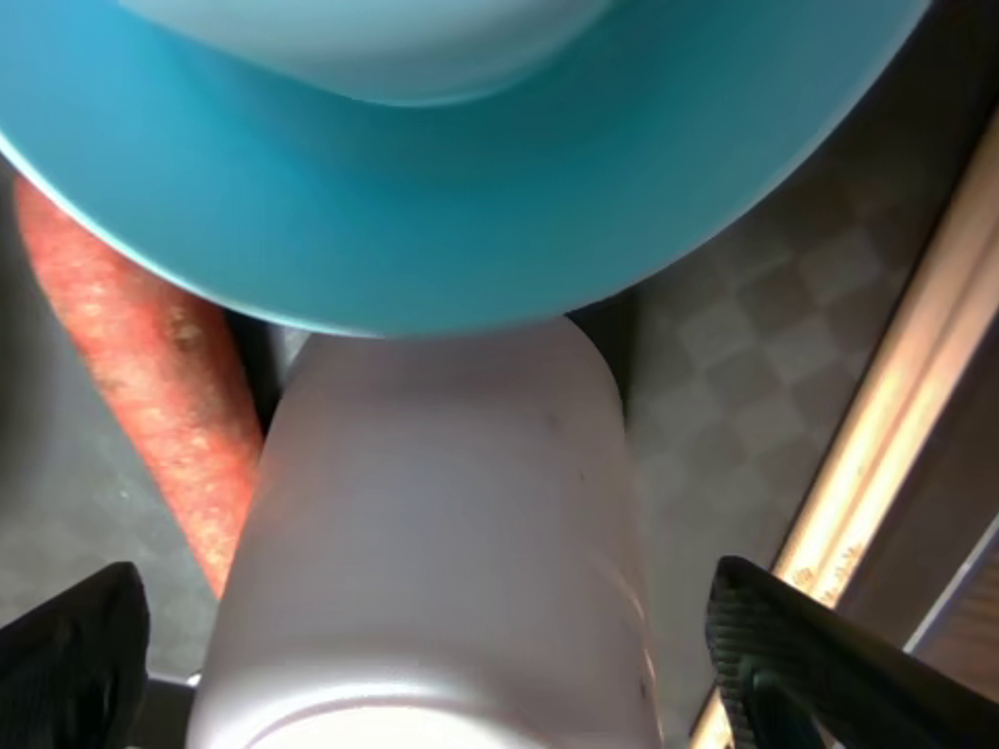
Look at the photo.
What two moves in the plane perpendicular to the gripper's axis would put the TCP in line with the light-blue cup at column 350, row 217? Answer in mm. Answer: It's 9 mm left and 50 mm up.
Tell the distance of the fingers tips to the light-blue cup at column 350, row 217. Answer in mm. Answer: My estimate: 60 mm.
